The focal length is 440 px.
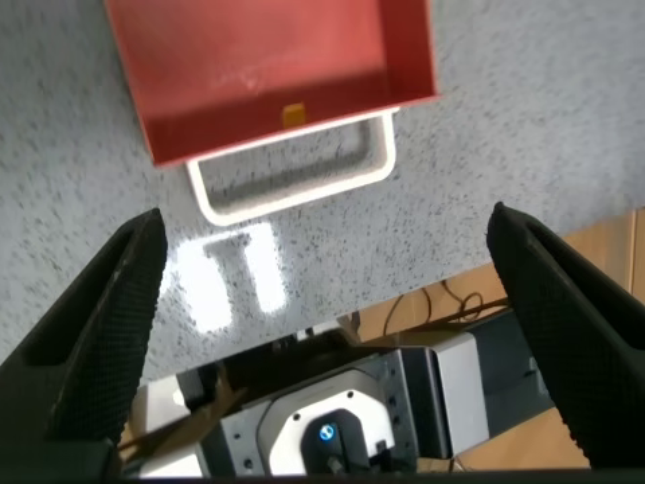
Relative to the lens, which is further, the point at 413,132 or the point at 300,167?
the point at 413,132

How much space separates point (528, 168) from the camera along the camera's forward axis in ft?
1.404

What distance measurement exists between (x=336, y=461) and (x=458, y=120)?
1.189ft

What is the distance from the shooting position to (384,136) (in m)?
0.320

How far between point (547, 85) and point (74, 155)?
1.330 ft

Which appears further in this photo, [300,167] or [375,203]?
[375,203]

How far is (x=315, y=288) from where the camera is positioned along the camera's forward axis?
0.366m

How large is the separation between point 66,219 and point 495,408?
483 mm

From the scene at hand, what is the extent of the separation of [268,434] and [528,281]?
385 mm

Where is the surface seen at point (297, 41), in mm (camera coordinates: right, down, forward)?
(-18, -145, 311)

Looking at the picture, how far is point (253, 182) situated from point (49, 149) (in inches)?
5.38

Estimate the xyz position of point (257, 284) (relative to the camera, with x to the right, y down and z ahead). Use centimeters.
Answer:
(-5.2, 3.4, 34.3)

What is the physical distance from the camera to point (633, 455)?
0.072 metres

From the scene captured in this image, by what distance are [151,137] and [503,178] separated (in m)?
0.314

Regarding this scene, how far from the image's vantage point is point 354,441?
45.9 cm

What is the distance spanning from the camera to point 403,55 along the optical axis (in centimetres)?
31.7

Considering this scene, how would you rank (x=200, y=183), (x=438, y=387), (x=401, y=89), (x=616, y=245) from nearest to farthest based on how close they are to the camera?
(x=200, y=183) < (x=401, y=89) < (x=438, y=387) < (x=616, y=245)

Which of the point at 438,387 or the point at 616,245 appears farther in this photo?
the point at 616,245

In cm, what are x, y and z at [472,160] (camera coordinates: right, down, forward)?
(13.4, -7.3, 39.9)

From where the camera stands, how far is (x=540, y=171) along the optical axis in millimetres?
435

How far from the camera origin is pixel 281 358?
1.559 ft

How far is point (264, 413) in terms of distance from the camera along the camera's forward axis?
43.0 centimetres

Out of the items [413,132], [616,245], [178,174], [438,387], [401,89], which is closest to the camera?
[178,174]
